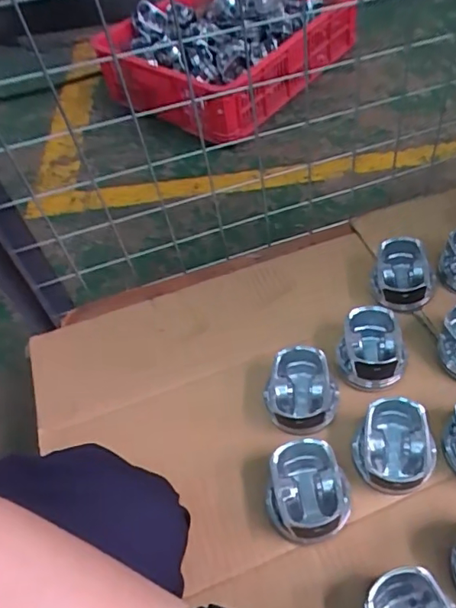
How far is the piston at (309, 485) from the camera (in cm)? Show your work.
Edges: (308, 438), (308, 544)
Real span ≈ 9.4 cm
Apparent span = 544 - 438 = 106 px
Focal length ≈ 510 px
Depth = focal length * real span / apparent span = 510 * 9.4 / 106 = 45.2 cm
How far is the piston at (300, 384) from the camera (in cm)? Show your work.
Edges: (300, 345), (300, 434)
Real span ≈ 9.0 cm
Apparent span = 434 - 345 = 89 px
Depth = focal length * real span / apparent span = 510 * 9.0 / 89 = 51.6 cm
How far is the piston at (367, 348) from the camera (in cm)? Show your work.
Edges: (370, 305), (370, 390)
Real span ≈ 9.1 cm
Apparent span = 390 - 305 = 85 px
Depth = focal length * real span / apparent span = 510 * 9.1 / 85 = 54.6 cm
